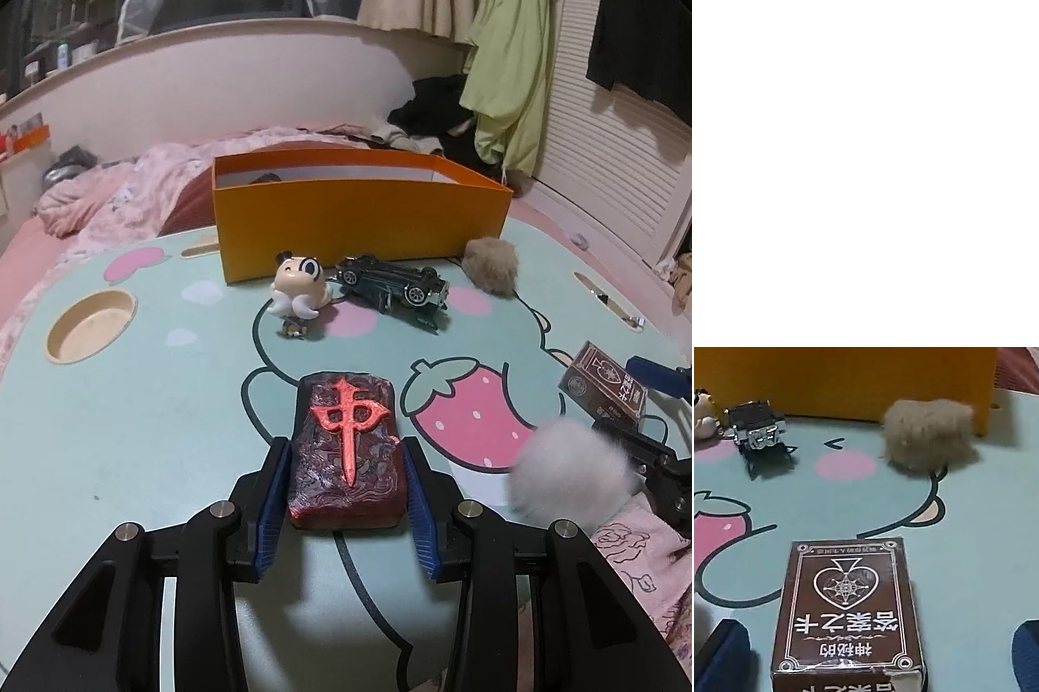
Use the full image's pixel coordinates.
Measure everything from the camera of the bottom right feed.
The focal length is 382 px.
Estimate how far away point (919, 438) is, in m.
0.19
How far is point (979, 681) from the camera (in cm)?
10.7
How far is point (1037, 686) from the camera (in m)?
0.09
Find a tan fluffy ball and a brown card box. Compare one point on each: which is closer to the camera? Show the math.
Tan fluffy ball: at (927, 432), depth ≈ 18.9 cm
Brown card box: at (847, 636), depth ≈ 9.5 cm
Comparison: 9.5 < 18.9
Answer: brown card box
